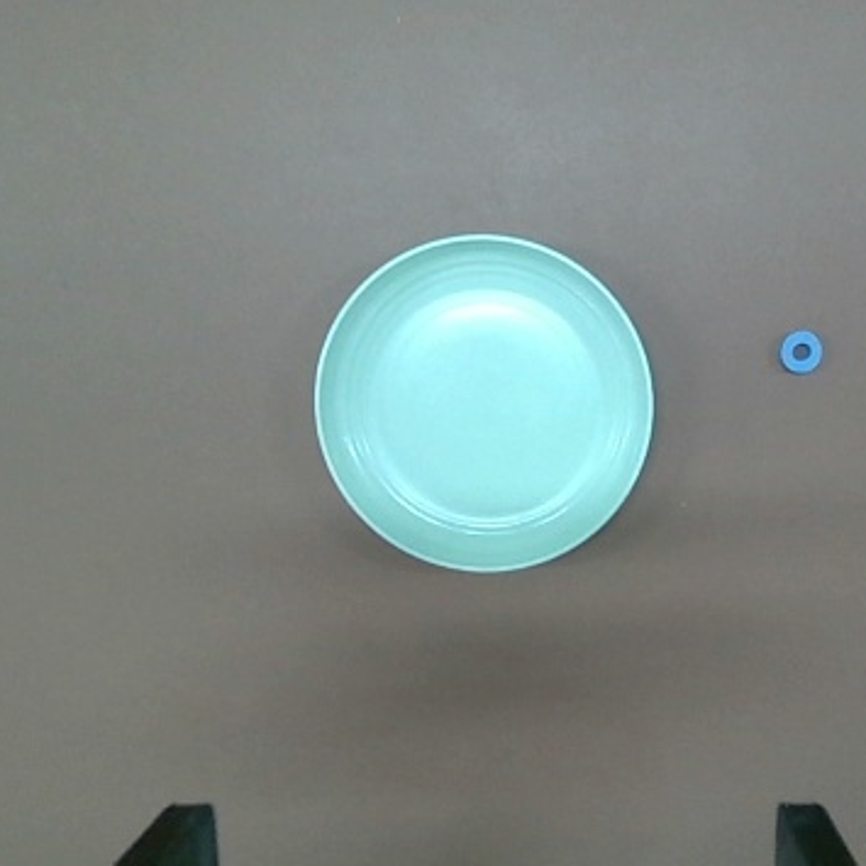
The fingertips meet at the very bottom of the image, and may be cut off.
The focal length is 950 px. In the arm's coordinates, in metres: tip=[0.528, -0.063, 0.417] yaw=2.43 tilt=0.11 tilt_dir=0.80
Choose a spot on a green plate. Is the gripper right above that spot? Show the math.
Green plate: at (484, 401)
Where the gripper would land: (546, 430)
Error right in the picture ≈ -0.037 m
Error up in the picture ≈ 0.018 m
Picture right, in the arm's axes = (cos(yaw), sin(yaw)) = (cos(2.43), sin(2.43)) = (-0.757, 0.653)
Picture up, in the arm's axes = (-sin(yaw), cos(yaw)) = (-0.653, -0.757)
Move = error right × picture right + error up × picture up = -0.037 × (-0.757, 0.653) + 0.018 × (-0.653, -0.757) = (0.016, -0.038) m
New position = tip + move = (0.528, -0.063) + (0.016, -0.038) = (0.544, -0.101) m
Length of the move = √(0.016² + (-0.038)²) = 0.041 m
Lined up (within 0.02 m)? 0.041 ≥ 0.02, so no
